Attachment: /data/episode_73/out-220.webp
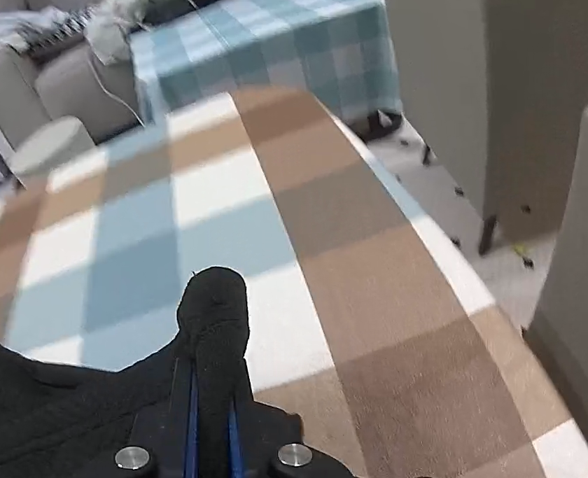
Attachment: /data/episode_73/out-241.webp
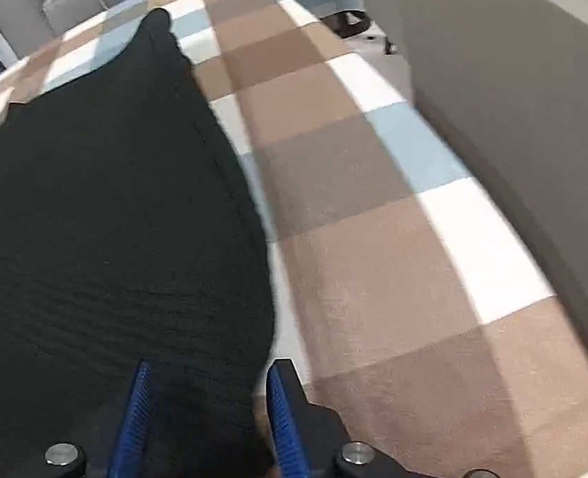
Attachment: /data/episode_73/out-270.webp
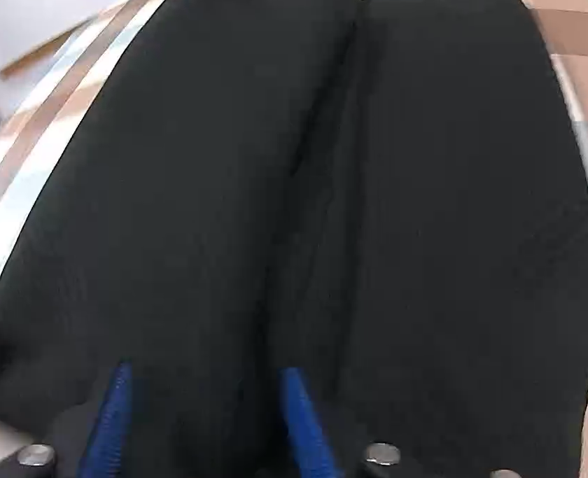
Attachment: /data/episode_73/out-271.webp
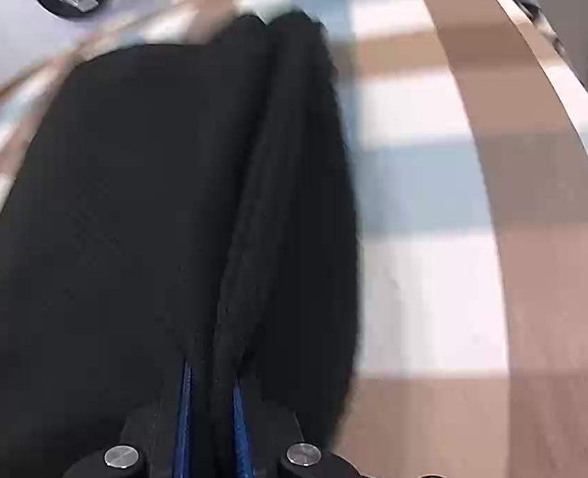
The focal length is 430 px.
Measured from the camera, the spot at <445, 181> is twenty centimetres away.
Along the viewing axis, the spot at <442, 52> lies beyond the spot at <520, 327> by twelve centimetres.
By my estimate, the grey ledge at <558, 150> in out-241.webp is twenty-three centimetres from the camera.
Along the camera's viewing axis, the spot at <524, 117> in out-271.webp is twenty-one centimetres out.
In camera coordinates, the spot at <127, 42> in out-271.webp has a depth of forty-six centimetres.
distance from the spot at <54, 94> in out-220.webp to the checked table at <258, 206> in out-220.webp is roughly one hundred thirty-eight centimetres
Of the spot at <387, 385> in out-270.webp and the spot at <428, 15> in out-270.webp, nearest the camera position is the spot at <387, 385> in out-270.webp.
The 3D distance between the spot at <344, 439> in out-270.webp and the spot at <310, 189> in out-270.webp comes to ten centimetres.
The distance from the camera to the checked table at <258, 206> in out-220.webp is twenty-eight centimetres.
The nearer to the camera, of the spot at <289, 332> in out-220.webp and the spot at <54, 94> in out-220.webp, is the spot at <289, 332> in out-220.webp.
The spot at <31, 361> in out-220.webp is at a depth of twenty-one centimetres.
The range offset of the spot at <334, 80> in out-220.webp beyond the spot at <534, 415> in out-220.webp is eighty centimetres.
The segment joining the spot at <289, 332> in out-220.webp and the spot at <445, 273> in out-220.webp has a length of nine centimetres.
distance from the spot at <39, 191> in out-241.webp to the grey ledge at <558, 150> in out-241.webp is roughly thirty-three centimetres
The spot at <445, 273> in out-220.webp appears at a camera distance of twenty-one centimetres.
